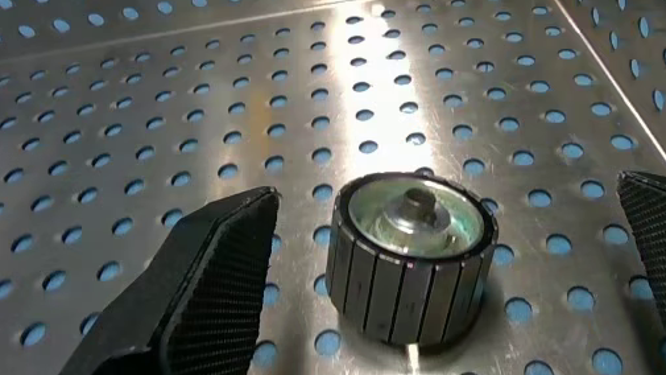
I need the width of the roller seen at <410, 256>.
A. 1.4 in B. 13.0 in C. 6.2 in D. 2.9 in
A.

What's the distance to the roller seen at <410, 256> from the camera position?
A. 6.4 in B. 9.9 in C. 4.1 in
C.

